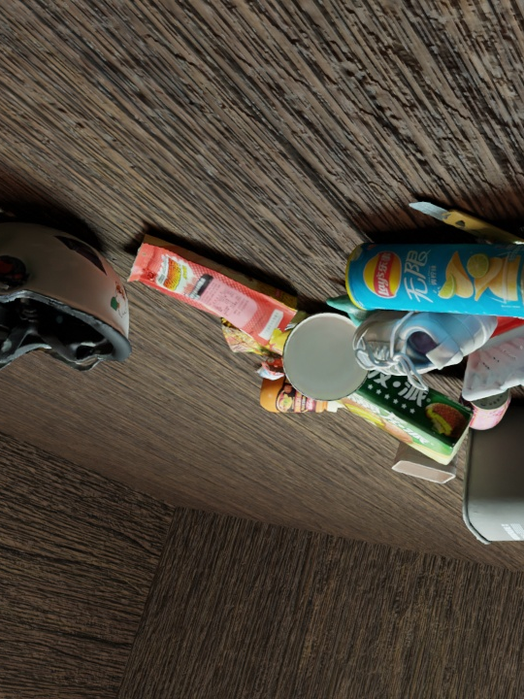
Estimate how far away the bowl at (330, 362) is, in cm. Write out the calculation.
Edges: (325, 312), (325, 400)
Physical span ≈ 11.6 cm
Span in the image = 400 − 312 = 88 px
Focal length ≈ 890 px
Depth = focal length × physical span ÷ span in the image = 890 × 11.6 ÷ 88 = 117.3 cm
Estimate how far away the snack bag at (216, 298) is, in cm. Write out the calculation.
Edges: (138, 249), (294, 325)
Physical span ≈ 21.9 cm
Span in the image = √((294 − 138)² + (325 − 249)²) = 174 px
Depth = focal length × physical span ÷ span in the image = 890 × 21.9 ÷ 174 = 112.0 cm
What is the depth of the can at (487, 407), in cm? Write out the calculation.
Edges: (468, 402), (510, 402)
Physical span ≈ 5.8 cm
Span in the image = 510 − 468 = 42 px
Depth = focal length × physical span ÷ span in the image = 890 × 5.8 ÷ 42 = 122.9 cm
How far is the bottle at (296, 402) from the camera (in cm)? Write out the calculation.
Edges: (260, 405), (341, 404)
Physical span ≈ 13.5 cm
Span in the image = √((341 − 260)² + (405 − 404)²) = 81 px
Depth = focal length × physical span ÷ span in the image = 890 × 13.5 ÷ 81 = 148.3 cm
